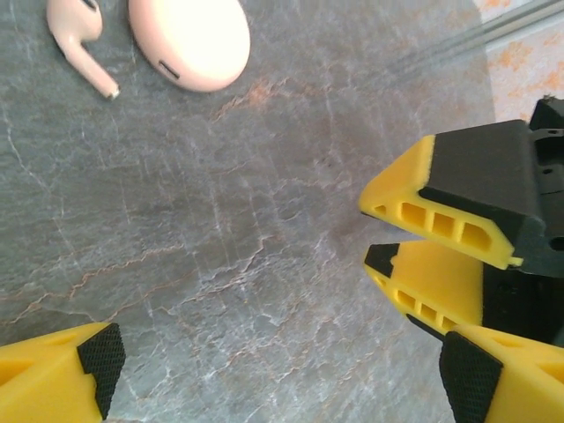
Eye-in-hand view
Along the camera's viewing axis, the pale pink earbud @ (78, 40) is 10.9 cm out.
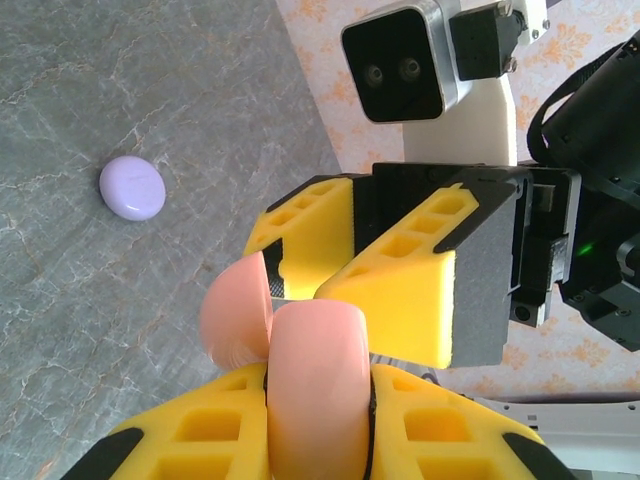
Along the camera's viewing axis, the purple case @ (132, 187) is 28.6 cm out.
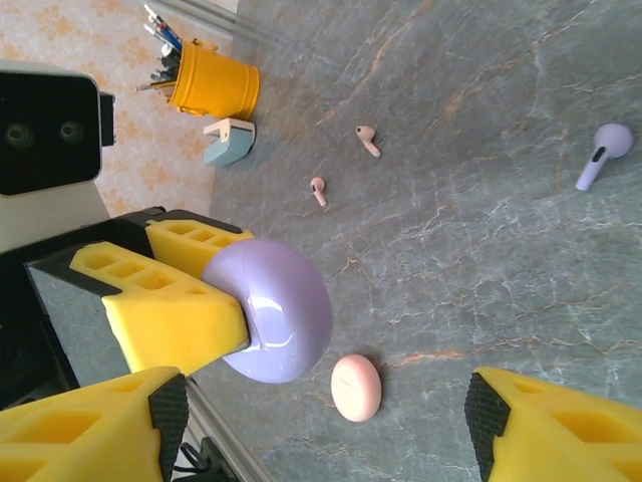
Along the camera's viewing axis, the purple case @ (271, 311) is 11.6 cm out.
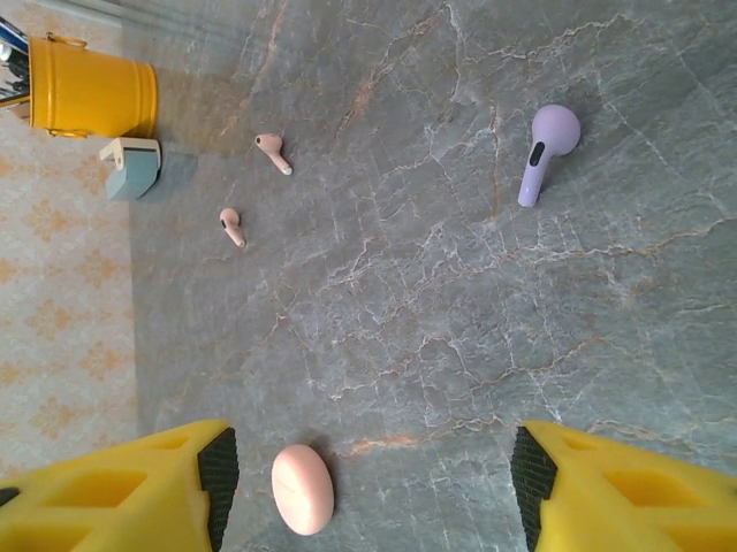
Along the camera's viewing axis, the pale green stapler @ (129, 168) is 48.5 cm out.
